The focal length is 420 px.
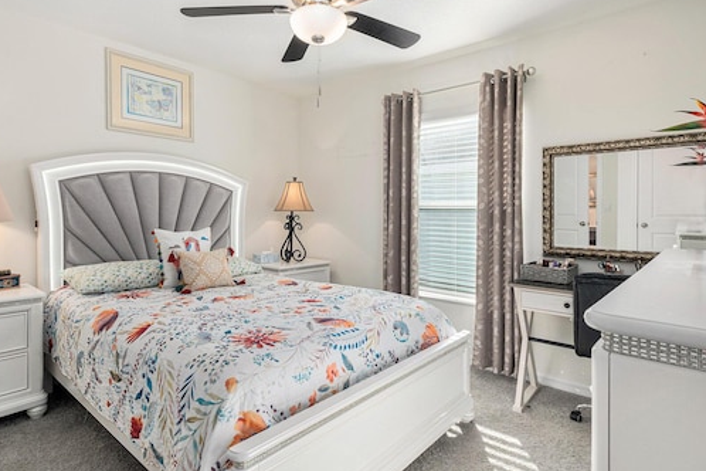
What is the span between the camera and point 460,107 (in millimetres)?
3489

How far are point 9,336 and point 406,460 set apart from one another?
7.29ft

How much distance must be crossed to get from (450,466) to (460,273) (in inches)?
68.3

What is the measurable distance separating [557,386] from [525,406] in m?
0.45

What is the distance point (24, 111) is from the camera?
261 centimetres

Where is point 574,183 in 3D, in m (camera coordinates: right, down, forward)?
(1.51, -0.36, 2.97)

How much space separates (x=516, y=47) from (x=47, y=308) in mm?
3720

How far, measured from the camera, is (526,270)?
9.37ft

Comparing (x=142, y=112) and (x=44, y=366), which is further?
(x=142, y=112)

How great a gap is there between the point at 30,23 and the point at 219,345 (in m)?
2.67

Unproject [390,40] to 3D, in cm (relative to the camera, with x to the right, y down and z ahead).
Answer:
(20, -106, 222)

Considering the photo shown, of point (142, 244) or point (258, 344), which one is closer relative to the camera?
point (258, 344)

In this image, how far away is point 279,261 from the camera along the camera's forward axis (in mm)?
4135

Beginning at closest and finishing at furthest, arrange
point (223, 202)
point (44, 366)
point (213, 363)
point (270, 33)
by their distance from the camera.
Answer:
1. point (213, 363)
2. point (44, 366)
3. point (270, 33)
4. point (223, 202)

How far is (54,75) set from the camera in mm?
2728

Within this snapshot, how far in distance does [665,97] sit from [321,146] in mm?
2832

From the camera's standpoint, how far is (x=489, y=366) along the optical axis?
3.31m

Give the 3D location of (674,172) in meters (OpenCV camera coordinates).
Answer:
(1.91, -0.38, 2.64)

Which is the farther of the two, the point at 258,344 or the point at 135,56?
the point at 135,56

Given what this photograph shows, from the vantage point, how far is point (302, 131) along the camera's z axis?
456cm

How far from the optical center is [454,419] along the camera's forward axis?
234cm

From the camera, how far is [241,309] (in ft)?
7.15

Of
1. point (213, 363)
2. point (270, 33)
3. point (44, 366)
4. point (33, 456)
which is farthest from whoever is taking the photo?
point (270, 33)
